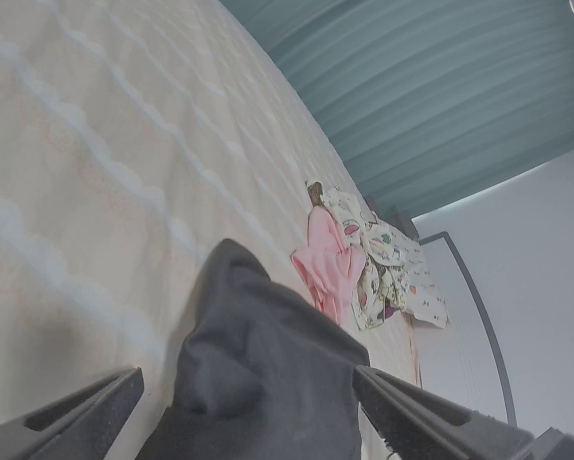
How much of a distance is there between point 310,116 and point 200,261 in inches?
42.24

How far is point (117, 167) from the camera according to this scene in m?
0.123

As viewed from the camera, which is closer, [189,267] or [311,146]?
[189,267]

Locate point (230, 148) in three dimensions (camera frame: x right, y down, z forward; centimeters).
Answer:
(-6.4, -9.8, 26.3)

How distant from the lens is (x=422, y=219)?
1.814 m

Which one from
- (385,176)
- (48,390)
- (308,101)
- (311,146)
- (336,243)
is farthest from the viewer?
(385,176)

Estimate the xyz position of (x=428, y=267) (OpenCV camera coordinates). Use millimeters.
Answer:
(951, 222, 1427)

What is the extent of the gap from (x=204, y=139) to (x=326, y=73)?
4.803ft

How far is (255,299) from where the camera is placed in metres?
0.162

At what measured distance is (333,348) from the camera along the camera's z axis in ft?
0.740

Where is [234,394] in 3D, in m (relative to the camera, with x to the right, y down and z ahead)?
(-0.028, 0.096, 0.112)

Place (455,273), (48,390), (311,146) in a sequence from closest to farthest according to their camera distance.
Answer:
(48,390)
(311,146)
(455,273)

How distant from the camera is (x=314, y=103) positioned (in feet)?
4.788

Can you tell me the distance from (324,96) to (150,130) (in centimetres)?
153.2

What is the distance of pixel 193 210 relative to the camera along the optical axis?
0.564 ft

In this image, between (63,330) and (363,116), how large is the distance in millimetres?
1736

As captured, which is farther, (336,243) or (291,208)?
(336,243)

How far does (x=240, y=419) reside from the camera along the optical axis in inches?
4.10

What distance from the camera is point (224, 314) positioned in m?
0.134

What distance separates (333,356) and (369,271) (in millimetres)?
245

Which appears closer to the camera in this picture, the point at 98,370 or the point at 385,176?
the point at 98,370

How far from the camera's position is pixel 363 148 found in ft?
5.289

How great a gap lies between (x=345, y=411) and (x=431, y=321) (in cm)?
113.8
